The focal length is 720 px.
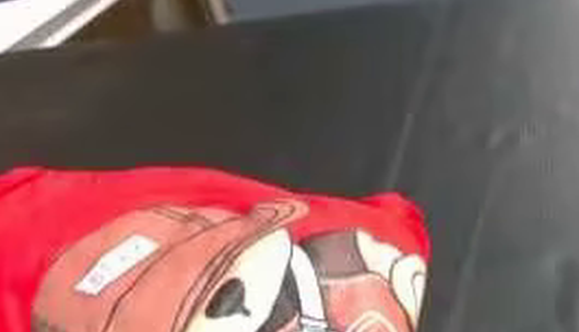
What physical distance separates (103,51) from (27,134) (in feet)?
0.599

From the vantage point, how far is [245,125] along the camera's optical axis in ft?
1.726

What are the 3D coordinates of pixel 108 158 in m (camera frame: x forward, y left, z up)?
(0.508, 0.128, 0.005)

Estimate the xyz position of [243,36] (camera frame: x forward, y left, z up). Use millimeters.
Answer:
(704, 45, 124)

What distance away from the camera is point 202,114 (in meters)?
0.557

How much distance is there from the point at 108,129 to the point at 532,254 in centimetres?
34.0

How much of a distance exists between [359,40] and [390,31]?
0.029 meters

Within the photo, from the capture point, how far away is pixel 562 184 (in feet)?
1.310

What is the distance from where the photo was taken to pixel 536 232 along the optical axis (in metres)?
0.363

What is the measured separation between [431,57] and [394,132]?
0.413ft

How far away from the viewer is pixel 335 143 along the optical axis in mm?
481

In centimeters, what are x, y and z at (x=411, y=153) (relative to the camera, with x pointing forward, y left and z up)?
(45.5, -7.6, 0.7)

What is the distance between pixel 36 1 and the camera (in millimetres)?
1010

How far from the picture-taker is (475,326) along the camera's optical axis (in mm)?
310

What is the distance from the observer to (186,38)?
0.724m

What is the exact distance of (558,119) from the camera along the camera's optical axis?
1.529 ft

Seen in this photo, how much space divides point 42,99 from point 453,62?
353 mm
